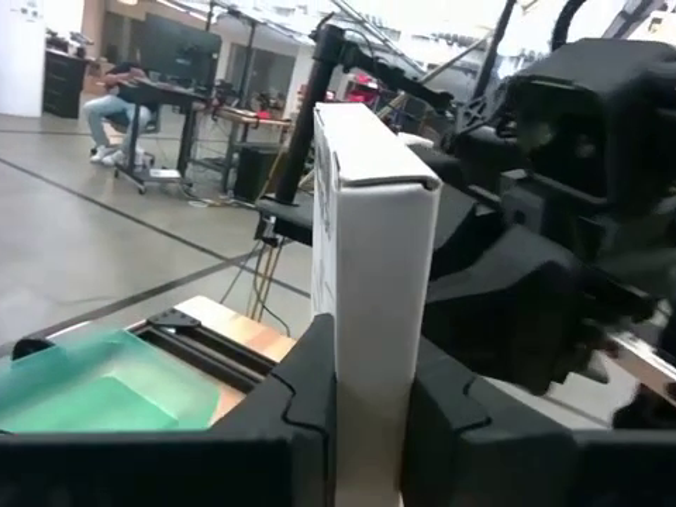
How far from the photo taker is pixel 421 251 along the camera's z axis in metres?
0.07

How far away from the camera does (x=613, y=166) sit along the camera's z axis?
15.5 centimetres

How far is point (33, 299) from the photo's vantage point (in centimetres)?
211.6

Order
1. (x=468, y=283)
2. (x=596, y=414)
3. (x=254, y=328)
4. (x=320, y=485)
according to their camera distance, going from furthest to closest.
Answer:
(x=596, y=414), (x=254, y=328), (x=468, y=283), (x=320, y=485)

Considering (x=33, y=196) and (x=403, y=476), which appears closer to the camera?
(x=403, y=476)

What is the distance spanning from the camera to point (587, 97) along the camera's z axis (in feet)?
0.50

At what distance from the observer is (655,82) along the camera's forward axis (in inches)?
5.64

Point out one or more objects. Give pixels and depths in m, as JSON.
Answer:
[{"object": "packet", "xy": [378, 241], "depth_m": 0.065}]

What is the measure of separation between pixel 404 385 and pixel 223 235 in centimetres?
357.5

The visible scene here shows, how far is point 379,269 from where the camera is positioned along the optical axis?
0.217ft

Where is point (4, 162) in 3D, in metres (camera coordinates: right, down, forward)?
(-2.819, -0.769, 3.706)

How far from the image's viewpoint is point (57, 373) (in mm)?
511

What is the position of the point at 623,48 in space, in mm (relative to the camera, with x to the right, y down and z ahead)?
(99, -72, 163)

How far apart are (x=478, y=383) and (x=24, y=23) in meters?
6.17

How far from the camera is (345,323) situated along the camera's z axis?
0.07 meters

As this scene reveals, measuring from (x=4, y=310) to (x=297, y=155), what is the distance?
1860 mm

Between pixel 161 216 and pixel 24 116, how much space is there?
3.04m

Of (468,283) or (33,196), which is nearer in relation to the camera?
(468,283)
